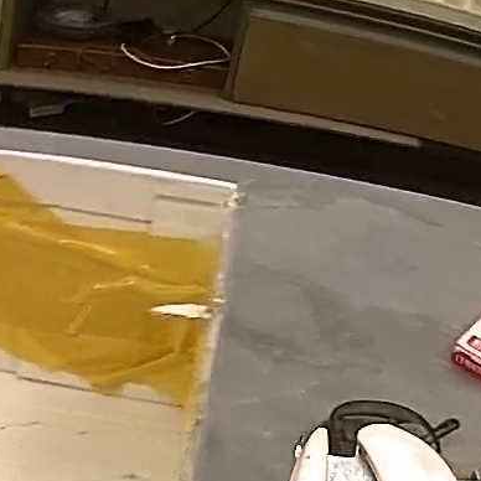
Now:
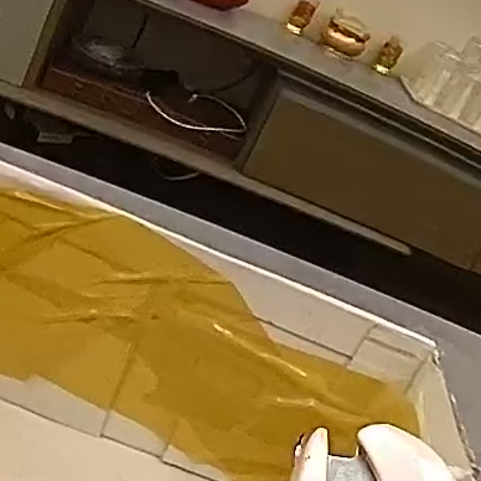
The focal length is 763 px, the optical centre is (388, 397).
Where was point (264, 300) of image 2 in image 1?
[56, 186]
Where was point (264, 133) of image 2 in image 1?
[244, 56]
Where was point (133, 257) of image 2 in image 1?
out of view
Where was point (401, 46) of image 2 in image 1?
out of view
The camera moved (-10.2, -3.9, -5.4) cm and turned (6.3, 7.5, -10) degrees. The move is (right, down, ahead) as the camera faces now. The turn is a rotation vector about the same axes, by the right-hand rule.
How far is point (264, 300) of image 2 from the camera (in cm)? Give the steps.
Same point in image 1: (56, 186)
Lens distortion: too large to triangulate
Depth by eye ≈ 31.0 cm
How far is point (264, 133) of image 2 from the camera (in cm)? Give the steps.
Same point in image 1: (244, 56)
Lens distortion: too large to triangulate
Depth by eye ≈ 140.2 cm
